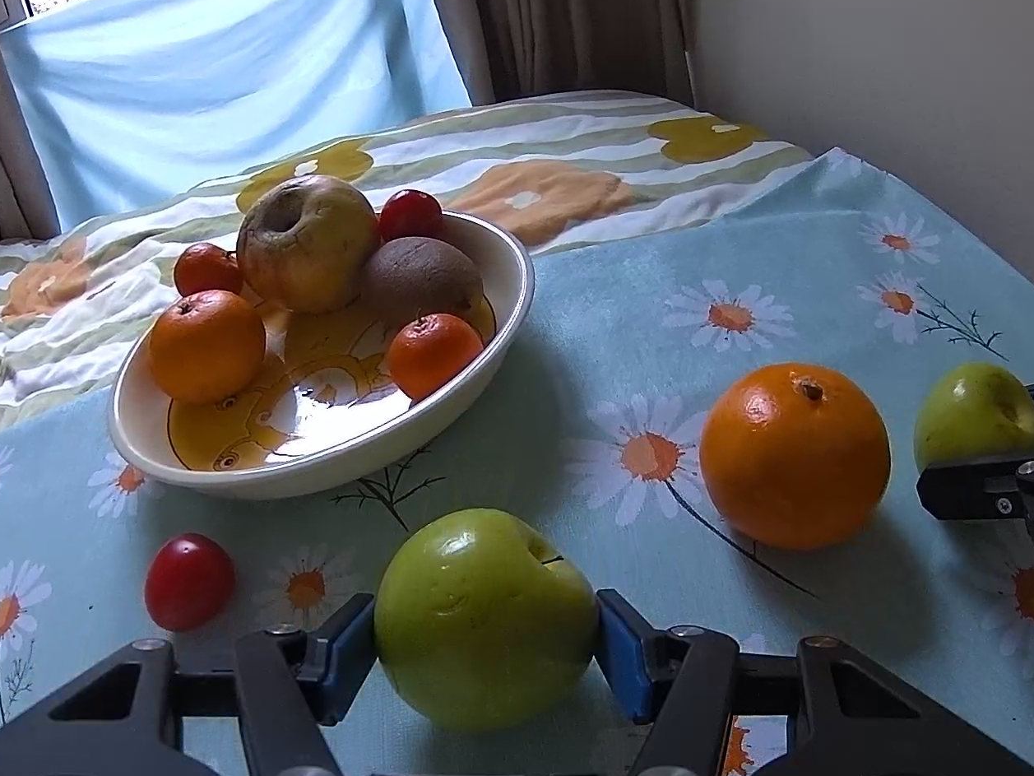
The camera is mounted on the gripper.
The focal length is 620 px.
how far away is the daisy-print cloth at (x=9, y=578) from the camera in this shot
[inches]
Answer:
8.8 in
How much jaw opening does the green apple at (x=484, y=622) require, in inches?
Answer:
1.9 in
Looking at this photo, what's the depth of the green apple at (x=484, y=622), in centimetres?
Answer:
12.0 cm
